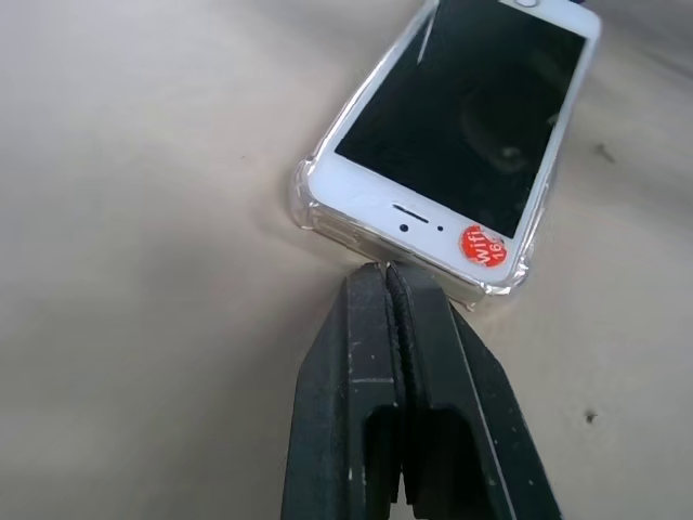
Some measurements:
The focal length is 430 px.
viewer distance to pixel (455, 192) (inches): 4.4
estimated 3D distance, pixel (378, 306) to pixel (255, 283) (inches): 1.5
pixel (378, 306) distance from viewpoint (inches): 2.9
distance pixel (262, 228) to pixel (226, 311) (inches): 0.9
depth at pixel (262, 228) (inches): 4.2
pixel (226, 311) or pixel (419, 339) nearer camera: pixel (419, 339)
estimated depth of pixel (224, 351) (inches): 3.6
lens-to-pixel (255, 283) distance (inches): 4.0
